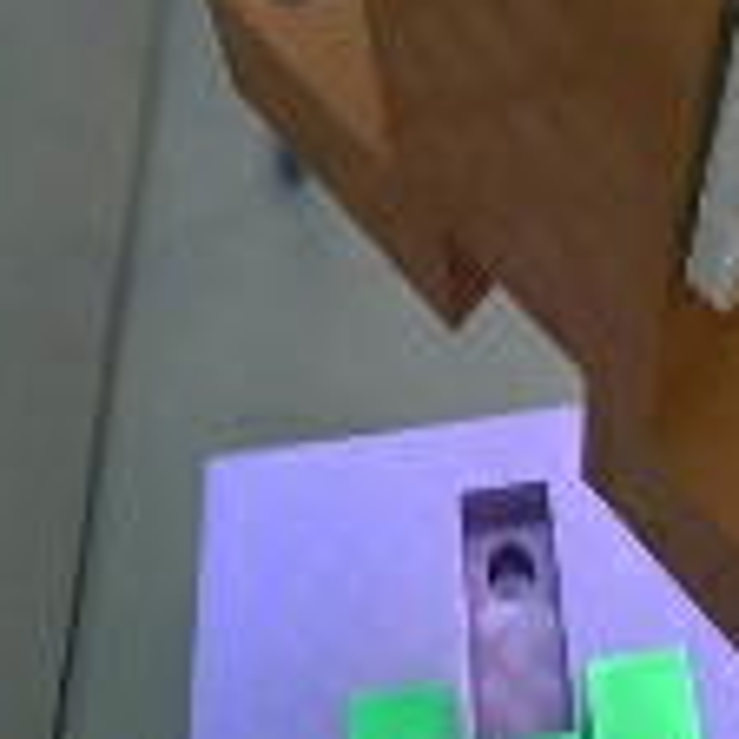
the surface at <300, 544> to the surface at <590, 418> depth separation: 202 mm
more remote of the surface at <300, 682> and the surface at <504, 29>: the surface at <300, 682>
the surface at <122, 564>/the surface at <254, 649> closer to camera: the surface at <254, 649>
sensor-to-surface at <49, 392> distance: 481 mm
